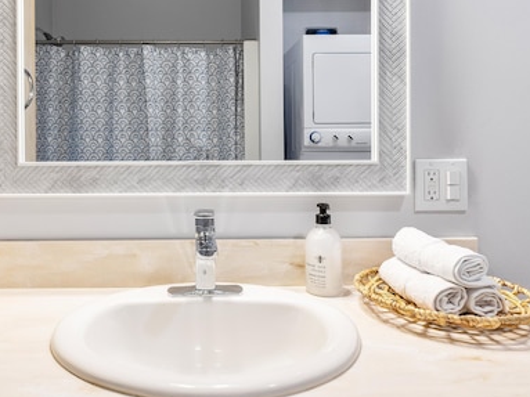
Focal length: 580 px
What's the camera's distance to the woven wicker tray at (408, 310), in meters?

about 0.915 meters

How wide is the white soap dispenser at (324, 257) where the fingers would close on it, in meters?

about 0.067 meters

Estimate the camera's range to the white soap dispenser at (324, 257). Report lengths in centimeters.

about 108.3 centimeters

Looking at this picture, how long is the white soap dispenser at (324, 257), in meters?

about 0.170 meters

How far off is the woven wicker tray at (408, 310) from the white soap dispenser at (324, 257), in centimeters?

about 20.0 centimeters

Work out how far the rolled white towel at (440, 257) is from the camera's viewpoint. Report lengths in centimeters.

about 95.5 centimeters

